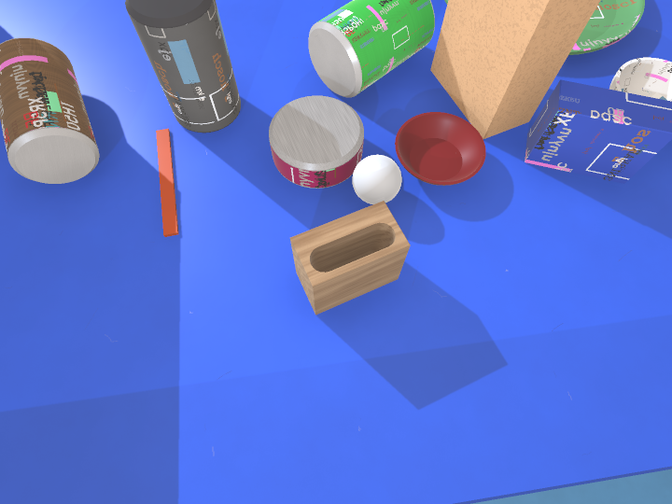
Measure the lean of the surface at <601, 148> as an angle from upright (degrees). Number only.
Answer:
0
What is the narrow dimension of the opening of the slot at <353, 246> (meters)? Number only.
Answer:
0.020
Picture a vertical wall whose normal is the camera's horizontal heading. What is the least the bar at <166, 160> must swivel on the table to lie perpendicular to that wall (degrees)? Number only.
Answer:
15
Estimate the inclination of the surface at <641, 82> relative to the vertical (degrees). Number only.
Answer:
29
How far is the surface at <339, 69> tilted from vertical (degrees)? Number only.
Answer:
0
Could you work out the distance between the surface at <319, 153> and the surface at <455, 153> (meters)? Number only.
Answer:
0.132
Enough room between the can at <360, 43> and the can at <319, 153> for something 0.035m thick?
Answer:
no
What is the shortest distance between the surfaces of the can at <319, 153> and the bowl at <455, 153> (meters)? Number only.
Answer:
0.028
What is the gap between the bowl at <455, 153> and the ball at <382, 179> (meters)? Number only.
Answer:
0.006
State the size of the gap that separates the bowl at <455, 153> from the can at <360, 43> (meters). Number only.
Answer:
0.054
